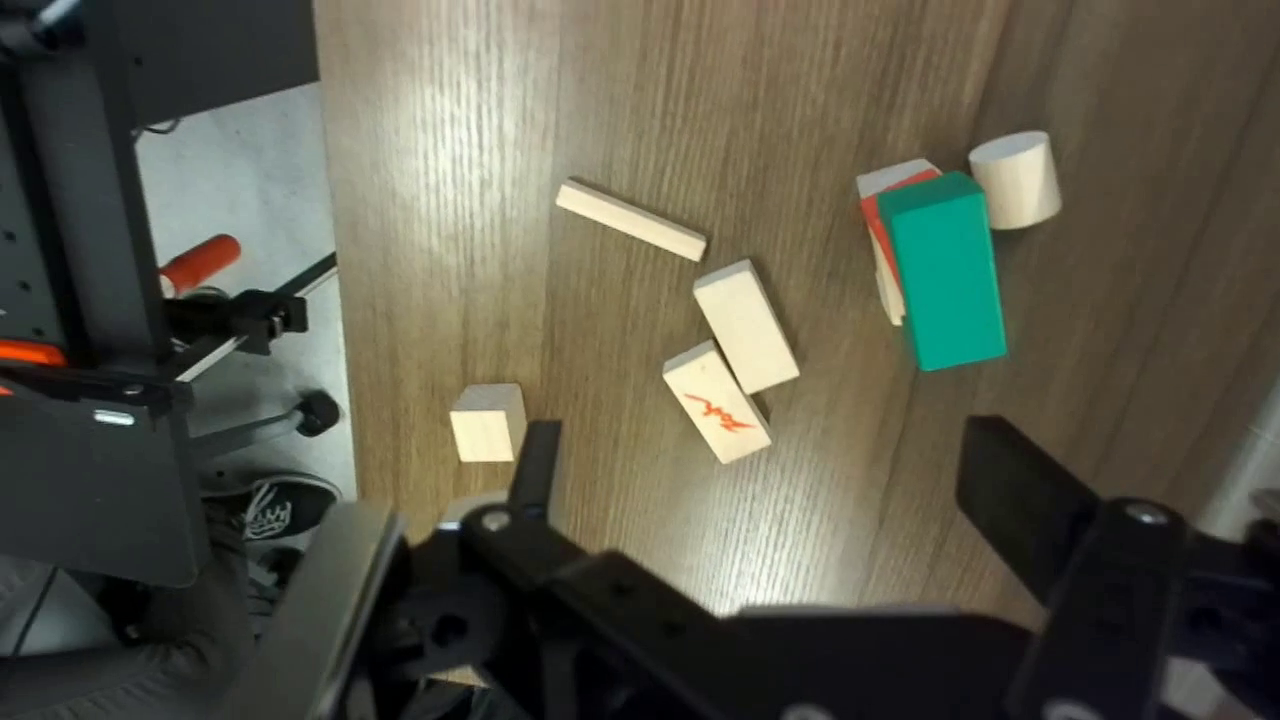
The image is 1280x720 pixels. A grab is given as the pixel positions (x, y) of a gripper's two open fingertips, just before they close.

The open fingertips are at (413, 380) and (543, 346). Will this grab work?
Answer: No

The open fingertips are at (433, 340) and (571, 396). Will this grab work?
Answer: No

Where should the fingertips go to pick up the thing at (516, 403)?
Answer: [[428, 414], [559, 392]]

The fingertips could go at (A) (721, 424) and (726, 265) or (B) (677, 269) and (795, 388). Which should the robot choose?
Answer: B

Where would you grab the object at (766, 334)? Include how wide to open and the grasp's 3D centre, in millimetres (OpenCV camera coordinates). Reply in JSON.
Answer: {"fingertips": [[657, 391], [808, 331]], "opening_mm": 83, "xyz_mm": [45, 0, 371]}

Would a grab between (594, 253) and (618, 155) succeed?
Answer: Yes

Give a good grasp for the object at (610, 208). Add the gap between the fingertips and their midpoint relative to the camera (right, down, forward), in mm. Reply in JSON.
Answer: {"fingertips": [[621, 247], [646, 185]], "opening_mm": 32, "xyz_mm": [-4, -68, 342]}

